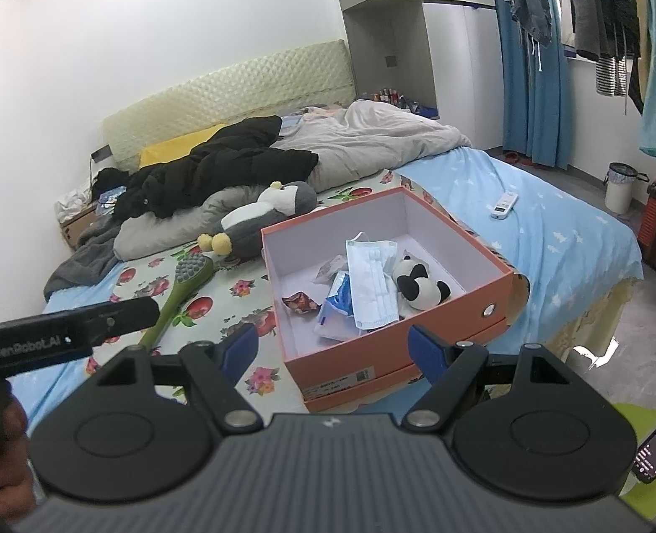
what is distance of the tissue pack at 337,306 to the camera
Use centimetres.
46.0 centimetres
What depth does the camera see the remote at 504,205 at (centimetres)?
68.0 centimetres
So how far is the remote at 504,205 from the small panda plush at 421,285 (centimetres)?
41.3 centimetres
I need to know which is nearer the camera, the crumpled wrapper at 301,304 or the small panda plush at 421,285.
The small panda plush
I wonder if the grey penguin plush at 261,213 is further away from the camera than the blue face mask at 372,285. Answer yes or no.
Yes
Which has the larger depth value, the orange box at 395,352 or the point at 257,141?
The point at 257,141
